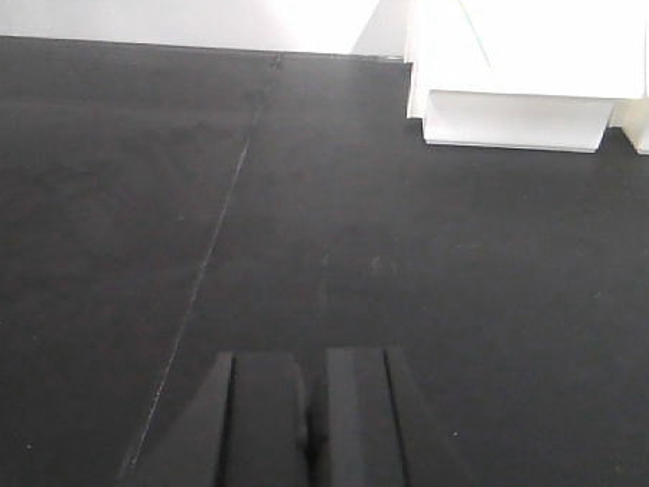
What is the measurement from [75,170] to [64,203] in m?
0.045

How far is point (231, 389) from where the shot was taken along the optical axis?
10.4 cm

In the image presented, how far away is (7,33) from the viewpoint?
73.2cm

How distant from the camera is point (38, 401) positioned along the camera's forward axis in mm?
318

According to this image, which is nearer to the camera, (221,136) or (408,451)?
(408,451)

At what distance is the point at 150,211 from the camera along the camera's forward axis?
0.455m

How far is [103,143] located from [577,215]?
34.3cm

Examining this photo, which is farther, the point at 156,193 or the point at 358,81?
the point at 358,81

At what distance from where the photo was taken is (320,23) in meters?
0.711

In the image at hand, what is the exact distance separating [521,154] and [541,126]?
26 millimetres

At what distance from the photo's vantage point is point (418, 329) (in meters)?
0.367

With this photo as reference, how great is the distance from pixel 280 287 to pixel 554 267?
161 mm

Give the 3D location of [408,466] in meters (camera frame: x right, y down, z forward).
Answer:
(0.010, 0.027, 0.088)

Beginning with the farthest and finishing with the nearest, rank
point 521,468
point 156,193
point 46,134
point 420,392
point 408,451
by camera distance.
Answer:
1. point 46,134
2. point 156,193
3. point 420,392
4. point 521,468
5. point 408,451

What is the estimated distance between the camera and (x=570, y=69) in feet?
1.650

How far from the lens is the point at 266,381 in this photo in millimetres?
106

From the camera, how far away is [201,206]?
460 mm

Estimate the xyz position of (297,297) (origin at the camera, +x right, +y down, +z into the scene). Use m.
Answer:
(-0.014, 0.029, 0.385)

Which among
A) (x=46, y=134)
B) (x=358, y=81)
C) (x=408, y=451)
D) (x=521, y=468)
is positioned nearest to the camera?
(x=408, y=451)

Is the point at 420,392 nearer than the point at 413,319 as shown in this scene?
Yes

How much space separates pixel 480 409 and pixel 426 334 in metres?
0.052

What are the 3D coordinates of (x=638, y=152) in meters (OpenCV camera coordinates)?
(0.234, -0.069, 0.540)

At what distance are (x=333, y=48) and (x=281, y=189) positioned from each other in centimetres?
29.2
